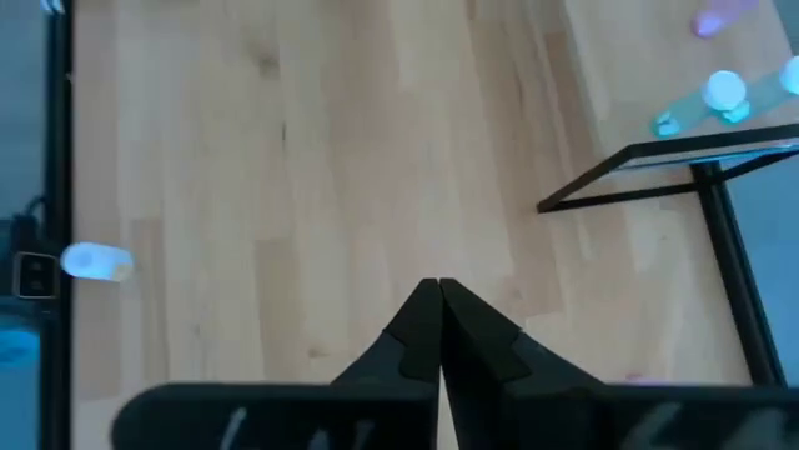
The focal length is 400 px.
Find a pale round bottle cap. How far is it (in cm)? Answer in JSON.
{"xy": [725, 88], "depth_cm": 27.5}
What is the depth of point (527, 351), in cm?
6.4
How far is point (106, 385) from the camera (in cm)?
40.8
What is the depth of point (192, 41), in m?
0.477
